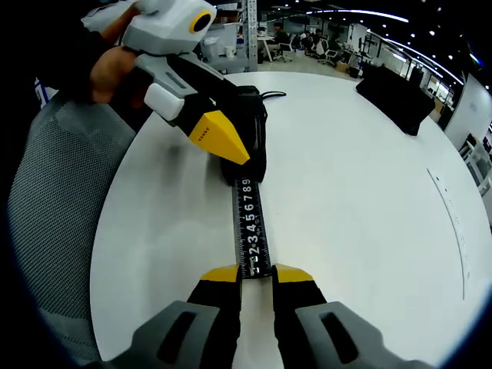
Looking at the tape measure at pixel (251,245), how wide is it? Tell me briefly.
I'd say 1.0 inches.
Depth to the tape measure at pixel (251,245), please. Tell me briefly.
4.8 inches.
